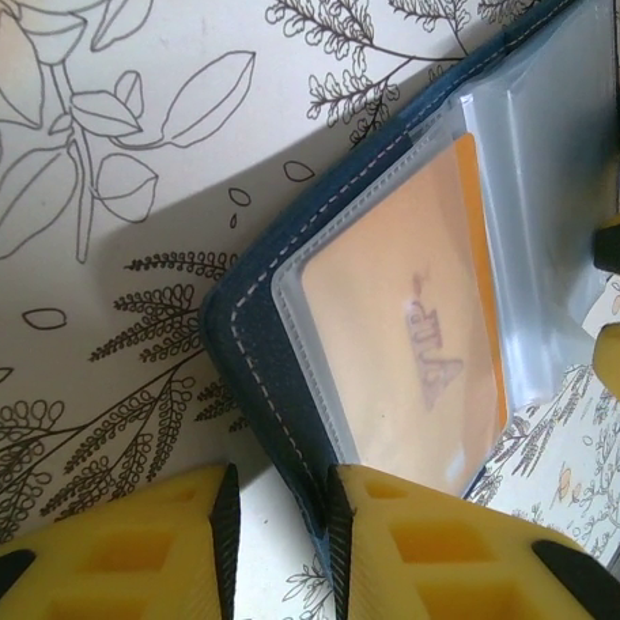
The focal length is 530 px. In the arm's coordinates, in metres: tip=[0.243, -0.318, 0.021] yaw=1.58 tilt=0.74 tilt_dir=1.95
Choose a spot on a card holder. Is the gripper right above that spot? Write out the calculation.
Card holder: at (287, 344)
Where the gripper would land: (277, 484)
Gap right in the image ≈ 0.001 m
Gap up in the image ≈ 0.026 m
Image right, in the arm's axes = (cos(yaw), sin(yaw)) = (cos(1.58), sin(1.58)) = (-0.009, 1.000)
Image up, in the arm's axes = (-sin(yaw), cos(yaw)) = (-1.000, -0.009)
Move = gap right × image right + gap up × image up = 0.001 × (-0.009, 1.000) + 0.026 × (-1.000, -0.009) = (-0.026, 0.001) m
Goal = tip + move = (0.243, -0.318) + (-0.026, 0.001) = (0.217, -0.317) m
Distance to move = √((-0.026)² + 0.001²) = 0.026 m
Lined up (within 0.02 m)? 0.026 ≥ 0.02, so no
